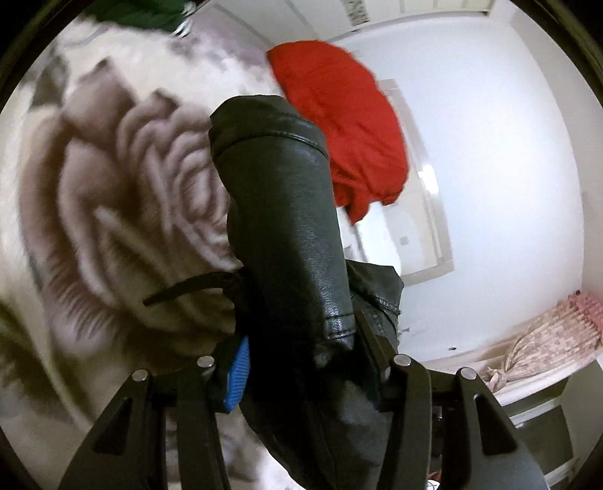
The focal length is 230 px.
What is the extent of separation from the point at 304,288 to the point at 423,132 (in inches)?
66.48

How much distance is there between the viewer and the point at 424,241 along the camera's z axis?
1.460 metres

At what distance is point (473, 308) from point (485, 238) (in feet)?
1.899

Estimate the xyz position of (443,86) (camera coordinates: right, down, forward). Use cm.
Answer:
(103.5, -124.2, 110.7)

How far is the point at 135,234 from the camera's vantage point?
0.251 m

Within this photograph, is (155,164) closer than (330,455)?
No

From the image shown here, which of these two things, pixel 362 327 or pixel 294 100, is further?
pixel 294 100

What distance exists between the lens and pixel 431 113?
1209 millimetres

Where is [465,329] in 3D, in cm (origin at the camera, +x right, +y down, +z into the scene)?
(139.7, 62.5, 155.6)

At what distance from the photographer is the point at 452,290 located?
151.3cm

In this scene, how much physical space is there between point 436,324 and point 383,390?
196.8cm

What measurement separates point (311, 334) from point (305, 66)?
1103mm

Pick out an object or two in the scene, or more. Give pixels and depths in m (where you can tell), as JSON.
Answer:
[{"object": "rose-patterned bedspread", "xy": [112, 210], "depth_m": 0.224}, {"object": "white wall", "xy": [490, 150]}, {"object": "green garment", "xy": [143, 14]}, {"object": "pink curtain", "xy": [550, 339]}, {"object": "red garment", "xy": [339, 124], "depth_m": 0.863}, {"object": "black leather garment", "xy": [290, 234], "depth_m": 0.096}]

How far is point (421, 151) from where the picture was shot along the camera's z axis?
1306 mm

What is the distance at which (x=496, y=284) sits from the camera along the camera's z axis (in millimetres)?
1376

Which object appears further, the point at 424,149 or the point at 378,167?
the point at 424,149

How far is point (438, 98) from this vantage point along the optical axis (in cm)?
115.2

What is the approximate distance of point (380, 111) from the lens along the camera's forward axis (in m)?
0.917
